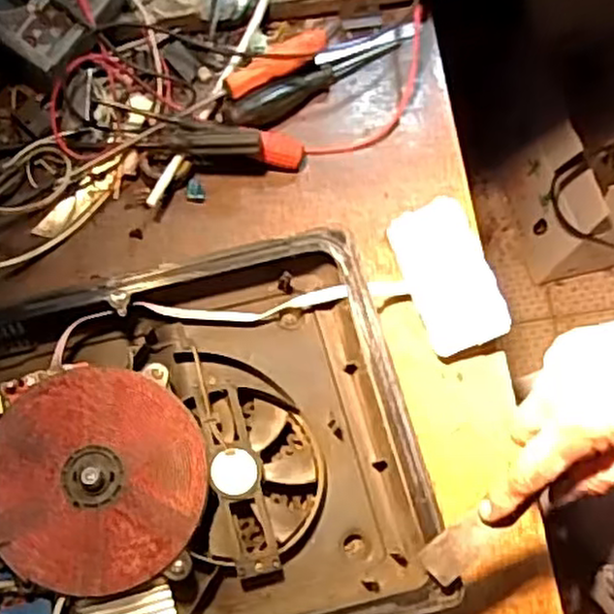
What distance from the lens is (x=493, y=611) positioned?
49.9 centimetres

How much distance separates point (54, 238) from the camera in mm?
549

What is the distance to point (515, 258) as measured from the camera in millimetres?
1397

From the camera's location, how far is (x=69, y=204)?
1.829ft

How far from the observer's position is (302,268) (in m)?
0.53

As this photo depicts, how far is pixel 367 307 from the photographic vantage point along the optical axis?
1.651 ft

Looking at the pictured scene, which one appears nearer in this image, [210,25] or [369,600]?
[369,600]

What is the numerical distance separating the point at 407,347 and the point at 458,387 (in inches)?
1.83

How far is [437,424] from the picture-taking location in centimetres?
53.5

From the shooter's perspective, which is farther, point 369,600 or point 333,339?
point 333,339

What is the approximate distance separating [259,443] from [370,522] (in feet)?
0.30

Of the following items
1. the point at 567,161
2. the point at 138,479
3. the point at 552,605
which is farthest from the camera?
the point at 567,161

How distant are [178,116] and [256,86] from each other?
6.4 cm

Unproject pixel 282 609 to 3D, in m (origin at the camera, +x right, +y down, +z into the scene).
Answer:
(-0.016, 0.199, 0.461)

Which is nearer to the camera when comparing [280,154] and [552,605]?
[552,605]

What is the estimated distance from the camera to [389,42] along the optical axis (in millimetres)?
628

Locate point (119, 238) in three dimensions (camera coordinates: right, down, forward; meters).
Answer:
(-0.146, -0.053, 0.554)

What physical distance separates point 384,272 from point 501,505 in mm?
210

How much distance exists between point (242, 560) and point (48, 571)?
12.4cm

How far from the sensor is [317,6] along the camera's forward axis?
0.61m

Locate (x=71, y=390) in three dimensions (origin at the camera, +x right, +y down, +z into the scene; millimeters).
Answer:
(-159, 56, 468)

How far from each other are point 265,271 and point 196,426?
122mm

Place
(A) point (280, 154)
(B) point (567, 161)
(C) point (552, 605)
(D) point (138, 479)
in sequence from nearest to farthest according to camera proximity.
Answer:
1. (D) point (138, 479)
2. (C) point (552, 605)
3. (A) point (280, 154)
4. (B) point (567, 161)
